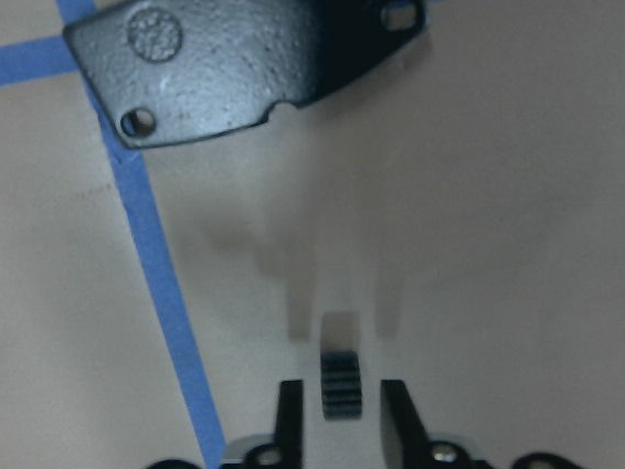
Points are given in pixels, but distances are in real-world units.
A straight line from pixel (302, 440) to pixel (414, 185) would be 81 mm long.
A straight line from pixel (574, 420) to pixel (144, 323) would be 164 mm long.
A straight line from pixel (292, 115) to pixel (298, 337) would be 76 mm long.
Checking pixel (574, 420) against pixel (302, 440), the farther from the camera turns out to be pixel (574, 420).
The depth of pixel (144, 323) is 174 mm.
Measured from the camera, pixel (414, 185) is 159 mm away.
